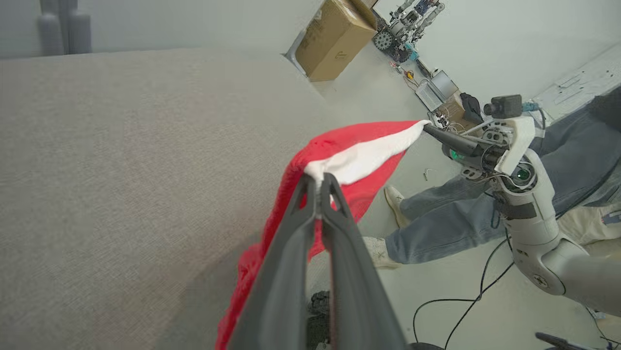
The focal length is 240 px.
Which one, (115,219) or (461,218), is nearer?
(115,219)

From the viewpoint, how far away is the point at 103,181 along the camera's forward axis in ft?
0.820

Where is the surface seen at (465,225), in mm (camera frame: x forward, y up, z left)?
(723, -178, -482)

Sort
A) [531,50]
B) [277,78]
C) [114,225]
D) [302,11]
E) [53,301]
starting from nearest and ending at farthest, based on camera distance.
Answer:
[53,301] < [114,225] < [277,78] < [302,11] < [531,50]

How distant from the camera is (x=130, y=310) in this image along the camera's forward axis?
218 millimetres

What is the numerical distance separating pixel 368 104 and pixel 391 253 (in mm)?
1183

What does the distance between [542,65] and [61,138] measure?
3699 millimetres

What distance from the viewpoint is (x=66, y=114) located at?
0.851ft

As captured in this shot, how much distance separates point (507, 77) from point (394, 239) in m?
2.884

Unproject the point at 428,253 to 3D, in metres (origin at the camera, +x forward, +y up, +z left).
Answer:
(0.811, -0.296, -0.409)

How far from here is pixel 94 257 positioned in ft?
0.713

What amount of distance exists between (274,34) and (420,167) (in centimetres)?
129.3

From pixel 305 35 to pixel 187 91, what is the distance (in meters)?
1.013

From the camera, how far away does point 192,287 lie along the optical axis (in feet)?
0.853

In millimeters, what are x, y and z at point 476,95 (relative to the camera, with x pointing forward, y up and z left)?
(2801, 876, -2005)

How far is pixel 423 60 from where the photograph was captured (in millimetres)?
2946

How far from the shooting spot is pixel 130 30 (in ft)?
2.014

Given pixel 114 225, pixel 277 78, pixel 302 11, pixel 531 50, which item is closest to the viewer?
pixel 114 225

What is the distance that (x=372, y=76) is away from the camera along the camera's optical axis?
211.9 centimetres

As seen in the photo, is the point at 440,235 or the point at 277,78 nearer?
the point at 277,78

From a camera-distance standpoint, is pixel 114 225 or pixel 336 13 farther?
pixel 336 13

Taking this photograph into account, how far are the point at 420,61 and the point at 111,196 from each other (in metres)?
3.443

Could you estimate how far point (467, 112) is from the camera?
8.184 feet
